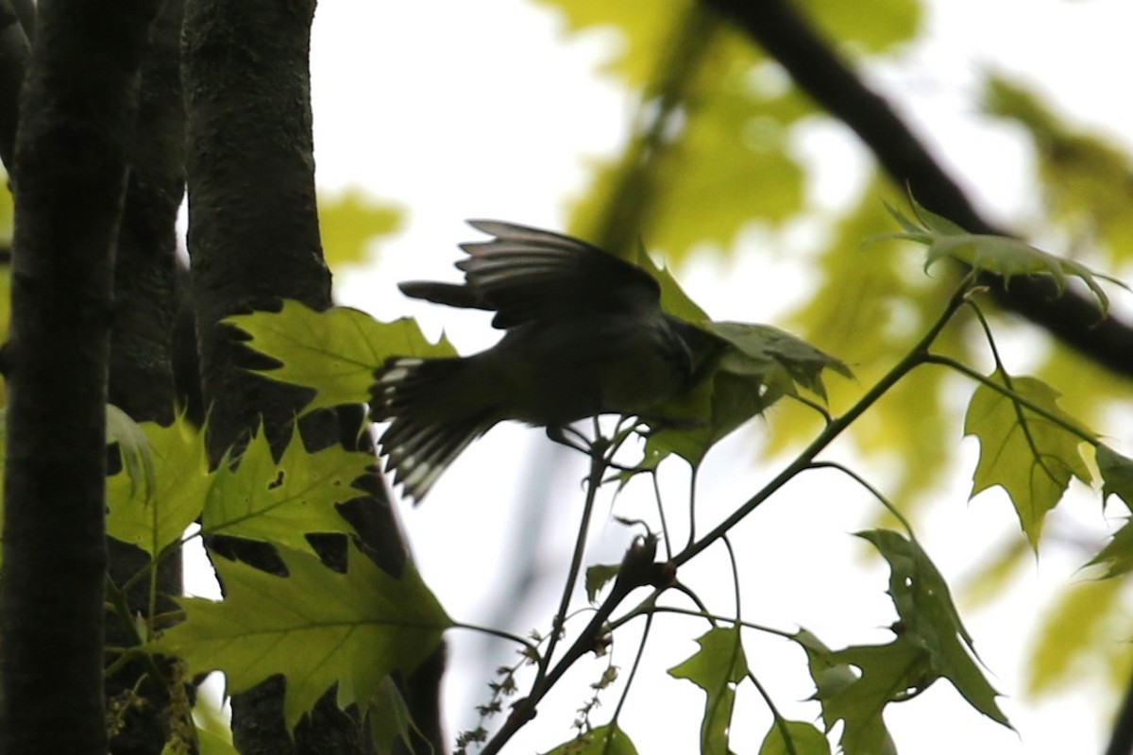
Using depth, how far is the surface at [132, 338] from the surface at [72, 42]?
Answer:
0.261 meters
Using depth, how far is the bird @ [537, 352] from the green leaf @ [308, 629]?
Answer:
0.127 meters
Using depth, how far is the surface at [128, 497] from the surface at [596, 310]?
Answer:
0.162 meters
